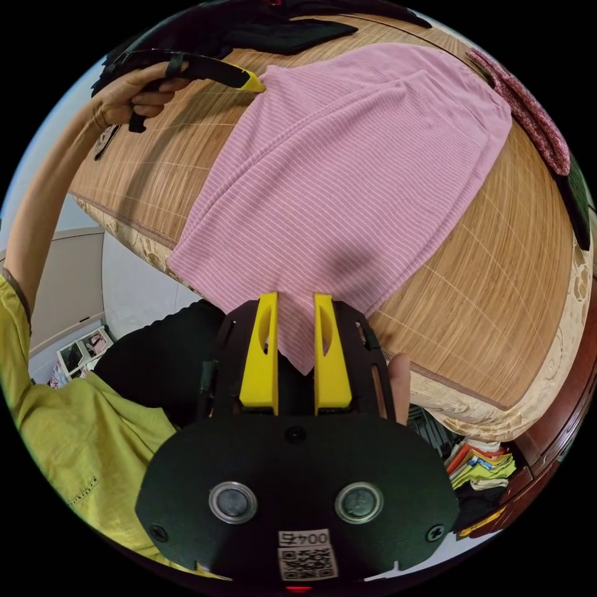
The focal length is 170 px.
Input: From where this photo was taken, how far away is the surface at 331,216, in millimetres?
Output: ~187 millimetres
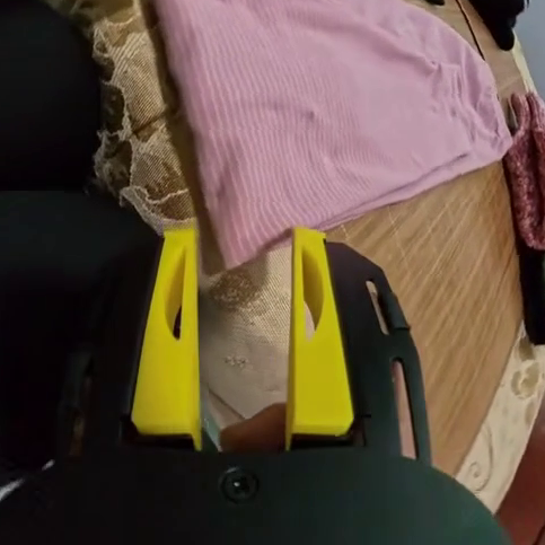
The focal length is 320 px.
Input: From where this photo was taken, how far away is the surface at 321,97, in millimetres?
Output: ~282 millimetres
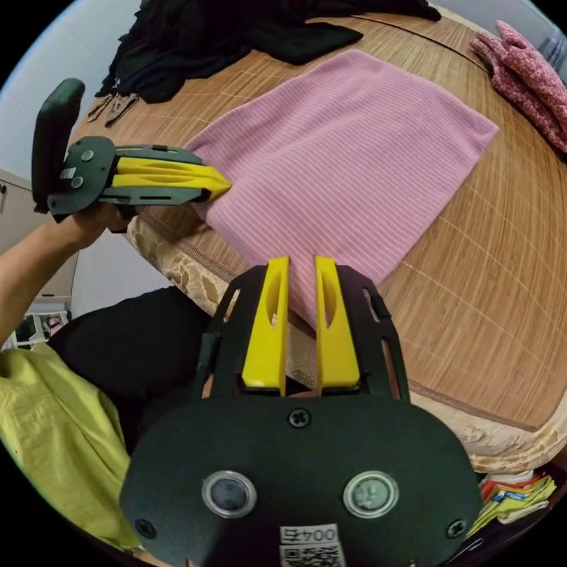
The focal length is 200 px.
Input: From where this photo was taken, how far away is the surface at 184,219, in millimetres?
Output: ~308 millimetres
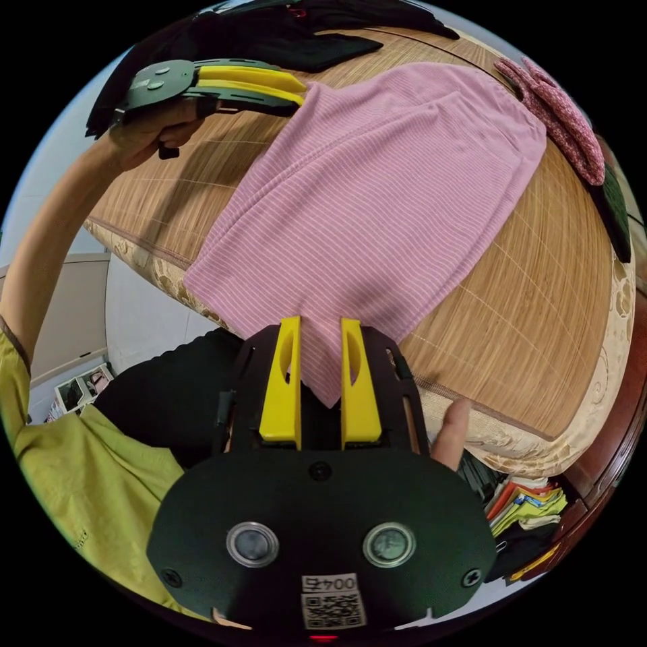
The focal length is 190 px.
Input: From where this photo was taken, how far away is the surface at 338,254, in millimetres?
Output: ~198 millimetres
